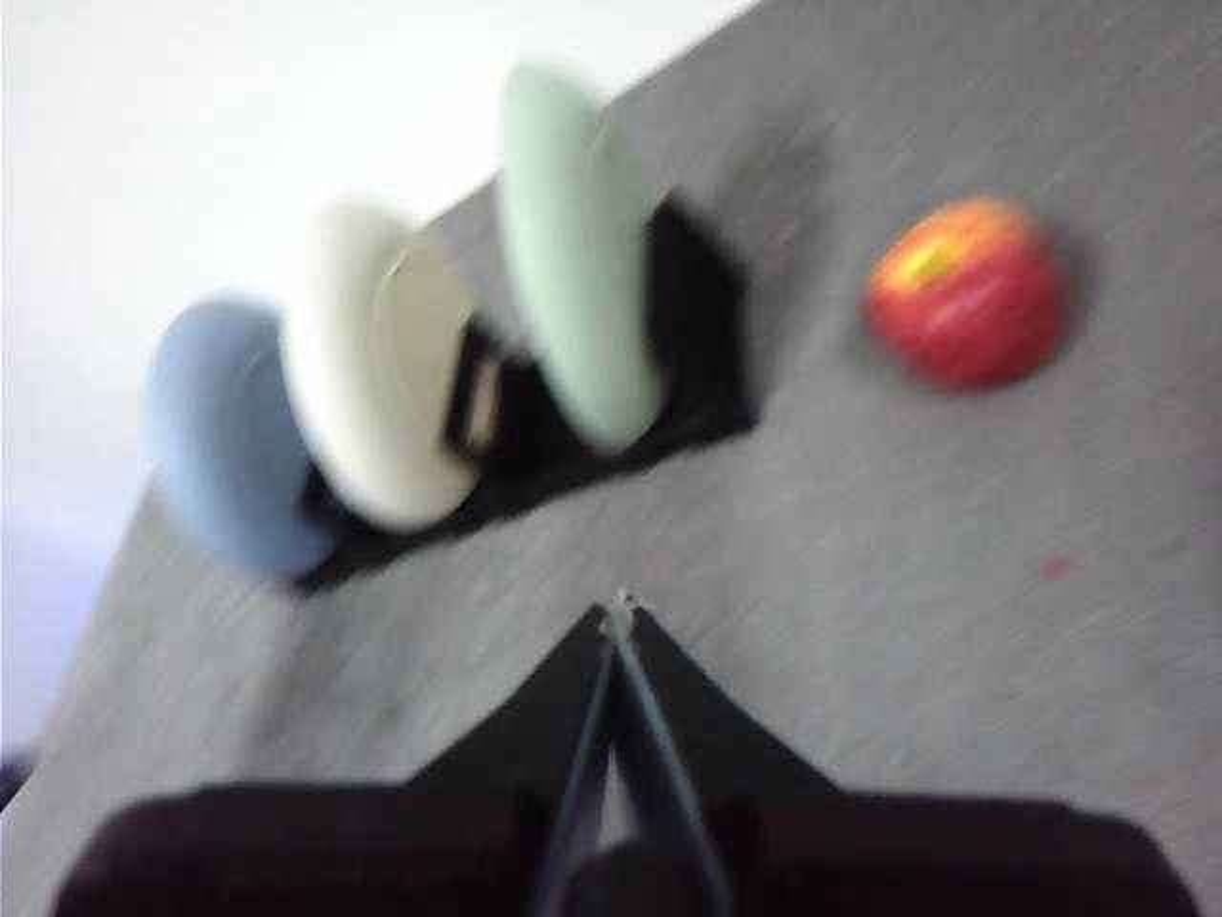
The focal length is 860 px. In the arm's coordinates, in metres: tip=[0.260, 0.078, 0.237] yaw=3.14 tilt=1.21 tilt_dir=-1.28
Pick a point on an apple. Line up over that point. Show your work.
Apple: pixel (965, 300)
Spot straight below the gripper: below the picture
Offset right in the picture ≈ 0.052 m
Offset up in the picture ≈ 0.199 m
Picture right, in the arm's axes = (cos(yaw), sin(yaw)) = (cos(3.14), sin(3.14)) = (-1.000, 0.002)
Picture up, in the arm's axes = (-sin(yaw), cos(yaw)) = (-0.002, -1.000)
Move = offset right × picture right + offset up × picture up = 0.052 × (-1.000, 0.002) + 0.199 × (-0.002, -1.000) = (-0.052, -0.199) m
Target = tip + move = (0.260, 0.078) + (-0.052, -0.199) = (0.208, -0.121) m
Length of the move = √((-0.052)² + (-0.199)²) = 0.206 m
Lined up to begin with (within 0.02 m)? 0.206 ≥ 0.02, so no
